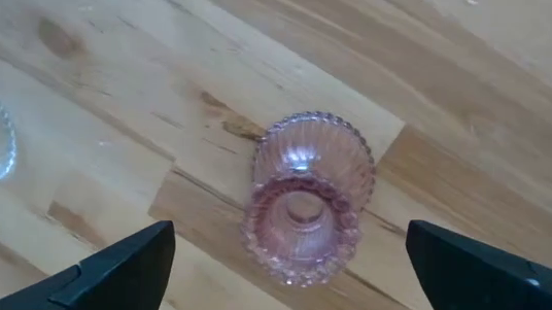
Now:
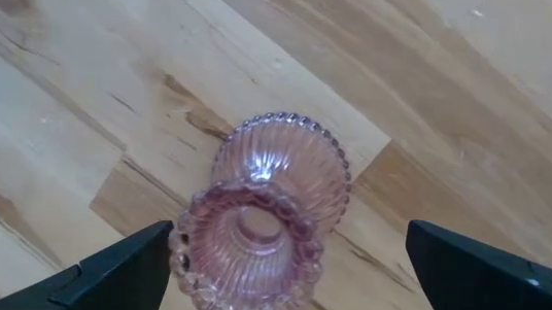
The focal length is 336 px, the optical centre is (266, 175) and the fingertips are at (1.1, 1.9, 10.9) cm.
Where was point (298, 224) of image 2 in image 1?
[338, 199]
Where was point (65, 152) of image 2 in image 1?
[123, 169]
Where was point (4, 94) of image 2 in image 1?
[67, 126]
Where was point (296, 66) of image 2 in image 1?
[314, 70]
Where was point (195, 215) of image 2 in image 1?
[257, 203]
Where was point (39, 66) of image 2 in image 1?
[94, 99]
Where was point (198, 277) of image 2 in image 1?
[263, 251]
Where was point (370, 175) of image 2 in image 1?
[390, 157]
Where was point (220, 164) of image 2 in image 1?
[260, 162]
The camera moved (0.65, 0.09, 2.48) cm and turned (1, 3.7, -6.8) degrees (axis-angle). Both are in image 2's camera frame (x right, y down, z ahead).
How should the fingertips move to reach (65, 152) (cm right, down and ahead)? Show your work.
Match in image 1: (123, 169)
Lens distortion: small
Without the rotation = (123, 169) rotated by (-1, -3.7, 6.8) degrees = (98, 156)
Shift in x = 98 - 65 = 33 px
Pixels from centre = 98 - 266 = -168 px
Depth = (focal length * move right - pixels from centre * move ahead) / shift = (336 * 0.65 - (-168) * 2.48) / 33 = (218.4 - (-416.64)) / 33 = 635.04 / 33 = 19.2 cm
Right of the camera = (x - centre x) * depth / focal length = (65 - 266) * 19.2 / 336 = -11.5 cm
Down from the camera = (y - centre y) * depth / focal length = (152 - 175) * 19.2 / 336 = -1.3 cm
From the fingertips = (right, down, depth) - fingertips = (-11.5, -1.3, 19.2) - (1.1, 1.9, 10.9) = (-12.6, -3.2, 8.3) cm
Is that point where the fingertips would close? no
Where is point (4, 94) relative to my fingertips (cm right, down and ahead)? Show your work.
Match in image 1: (67, 126)
Lens distortion: small
Without the rotation = (67, 126) rotated by (-1, -3.7, 6.8) degrees = (44, 105)
Shift in x = 44 - 4 = 40 px
Pixels from centre = 44 - 266 = -222 px
Depth = (focal length * move right - pixels from centre * move ahead) / shift = (336 * 0.65 - (-222) * 2.48) / 40 = (218.4 - (-550.56)) / 40 = 768.96 / 40 = 19.2 cm
Right of the camera: about -15.2 cm
Down from the camera: about -4.7 cm
From the fingertips = (right, down, depth) - fingertips = (-15.2, -4.7, 19.2) - (1.1, 1.9, 10.9) = (-16.3, -6.6, 8.3) cm
Is that point where the fingertips would close? no
